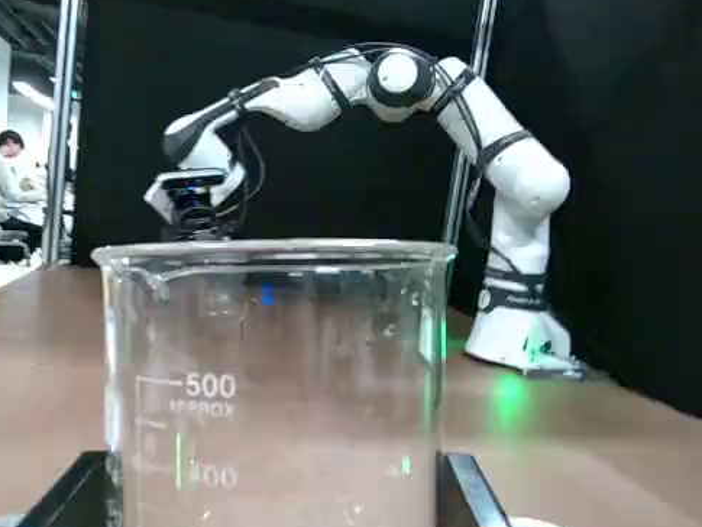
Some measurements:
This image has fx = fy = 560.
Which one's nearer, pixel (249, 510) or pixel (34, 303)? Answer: Pixel (249, 510) is nearer.
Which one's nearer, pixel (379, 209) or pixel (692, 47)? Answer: Pixel (692, 47) is nearer.
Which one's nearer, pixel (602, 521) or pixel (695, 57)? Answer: Pixel (602, 521) is nearer.
